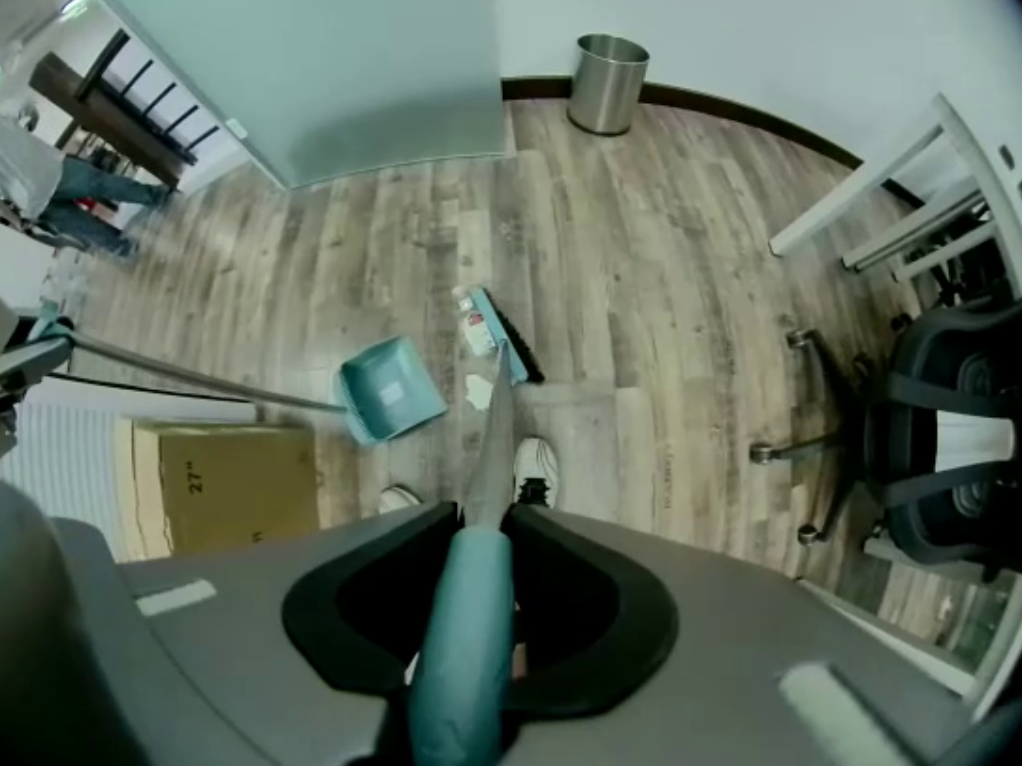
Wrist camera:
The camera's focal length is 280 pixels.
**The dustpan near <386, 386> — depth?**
71.4 cm

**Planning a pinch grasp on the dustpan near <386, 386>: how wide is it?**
23.1 cm

